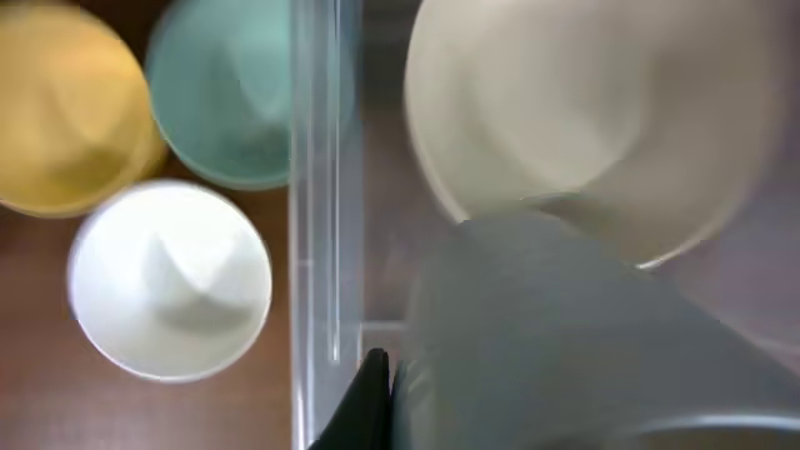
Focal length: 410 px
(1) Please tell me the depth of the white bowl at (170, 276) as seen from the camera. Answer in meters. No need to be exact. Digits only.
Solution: 0.28
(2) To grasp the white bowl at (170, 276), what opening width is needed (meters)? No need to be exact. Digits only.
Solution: 0.12
